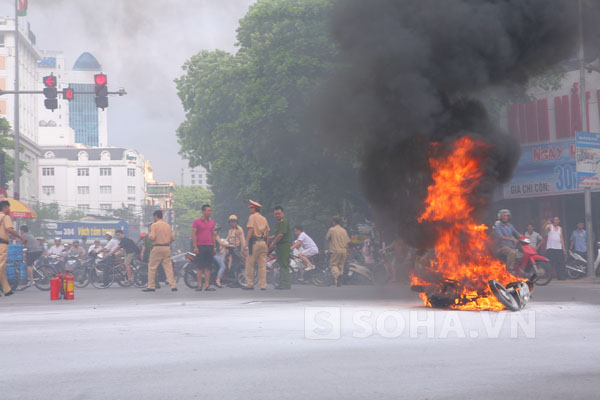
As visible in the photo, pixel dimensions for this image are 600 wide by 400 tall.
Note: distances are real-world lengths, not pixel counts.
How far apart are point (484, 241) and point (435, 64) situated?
299cm

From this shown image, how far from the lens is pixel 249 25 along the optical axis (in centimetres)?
3894

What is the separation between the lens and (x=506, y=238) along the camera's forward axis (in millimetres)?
17859

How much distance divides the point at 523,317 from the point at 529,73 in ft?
16.6

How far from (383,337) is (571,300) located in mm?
6398

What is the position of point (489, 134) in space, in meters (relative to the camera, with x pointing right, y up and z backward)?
(3.09, 1.07, -13.47)

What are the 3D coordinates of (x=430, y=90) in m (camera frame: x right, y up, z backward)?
(2.09, 1.75, -13.20)

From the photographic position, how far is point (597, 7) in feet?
44.7

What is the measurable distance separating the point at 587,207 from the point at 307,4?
13.5m

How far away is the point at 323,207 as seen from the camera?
105 ft

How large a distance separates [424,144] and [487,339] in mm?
5521

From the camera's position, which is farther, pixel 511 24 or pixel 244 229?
pixel 244 229

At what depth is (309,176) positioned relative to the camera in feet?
93.3

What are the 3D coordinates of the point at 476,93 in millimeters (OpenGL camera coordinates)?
(2873, 1734, -13438)

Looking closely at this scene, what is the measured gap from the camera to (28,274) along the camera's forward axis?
2295 cm

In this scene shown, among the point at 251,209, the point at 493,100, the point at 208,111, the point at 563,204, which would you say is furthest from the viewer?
the point at 208,111

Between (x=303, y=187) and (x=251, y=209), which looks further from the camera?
(x=303, y=187)

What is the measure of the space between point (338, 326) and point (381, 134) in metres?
5.40

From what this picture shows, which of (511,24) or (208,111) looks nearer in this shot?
(511,24)

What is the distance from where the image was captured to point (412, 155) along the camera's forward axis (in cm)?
1343

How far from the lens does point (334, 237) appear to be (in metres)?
21.8

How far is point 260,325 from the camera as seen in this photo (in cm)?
998

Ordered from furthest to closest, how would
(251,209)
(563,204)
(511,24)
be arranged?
1. (563,204)
2. (251,209)
3. (511,24)
